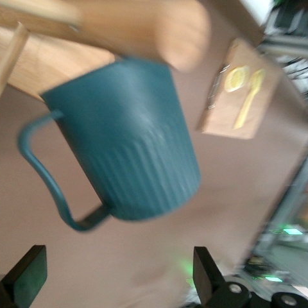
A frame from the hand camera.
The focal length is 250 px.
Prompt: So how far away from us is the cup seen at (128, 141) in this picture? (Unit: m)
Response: Around 0.14 m.

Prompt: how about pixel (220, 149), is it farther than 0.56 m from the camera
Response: Yes.

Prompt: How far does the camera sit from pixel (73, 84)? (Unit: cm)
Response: Around 13 cm.

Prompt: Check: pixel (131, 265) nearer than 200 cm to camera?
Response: Yes.

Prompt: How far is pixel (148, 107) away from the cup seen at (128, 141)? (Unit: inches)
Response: Around 1 in.

